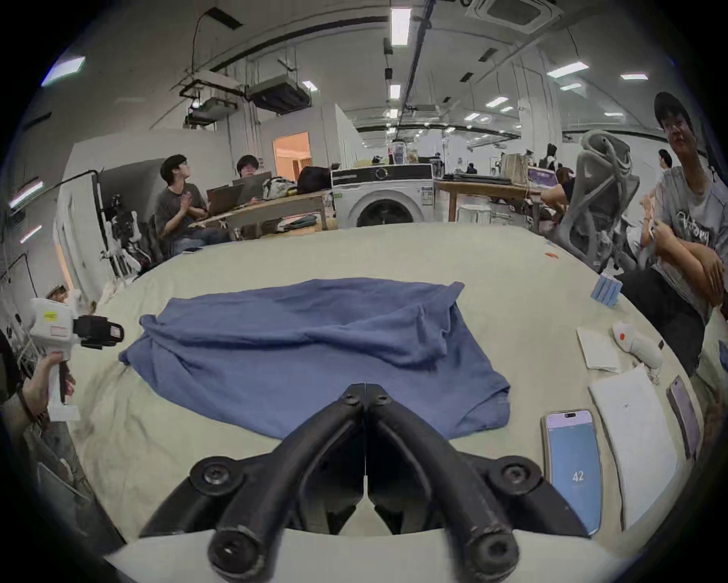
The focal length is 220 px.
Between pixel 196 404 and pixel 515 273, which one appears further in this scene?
pixel 515 273

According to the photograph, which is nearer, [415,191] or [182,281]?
[182,281]

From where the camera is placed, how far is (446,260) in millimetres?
524

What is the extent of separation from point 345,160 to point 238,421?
674.0 centimetres

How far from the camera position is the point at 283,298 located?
0.387 metres

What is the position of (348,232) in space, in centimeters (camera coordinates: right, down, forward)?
(-6.5, -24.8, 88.6)

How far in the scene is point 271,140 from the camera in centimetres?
478.8

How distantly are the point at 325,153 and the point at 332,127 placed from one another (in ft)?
2.611

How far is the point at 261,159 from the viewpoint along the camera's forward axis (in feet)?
16.223

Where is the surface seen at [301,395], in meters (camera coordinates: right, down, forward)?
(-0.070, 0.116, 0.217)

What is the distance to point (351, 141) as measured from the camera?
6.067 meters

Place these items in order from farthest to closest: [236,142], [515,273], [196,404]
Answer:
[236,142]
[515,273]
[196,404]

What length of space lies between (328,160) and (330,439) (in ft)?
20.831

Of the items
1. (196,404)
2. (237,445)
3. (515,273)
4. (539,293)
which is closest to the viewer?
(237,445)

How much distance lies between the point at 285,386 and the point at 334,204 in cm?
114.3

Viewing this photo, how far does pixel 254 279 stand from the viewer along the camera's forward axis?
53.8 cm

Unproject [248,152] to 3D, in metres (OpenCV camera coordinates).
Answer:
(-3.102, -3.750, 4.477)

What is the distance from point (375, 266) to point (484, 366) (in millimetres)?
364

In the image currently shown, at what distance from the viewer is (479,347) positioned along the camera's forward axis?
0.237m

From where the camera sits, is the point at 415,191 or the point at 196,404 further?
the point at 415,191

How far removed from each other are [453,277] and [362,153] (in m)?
7.843

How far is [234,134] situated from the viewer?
4.114 metres

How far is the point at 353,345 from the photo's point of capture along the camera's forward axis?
0.268m
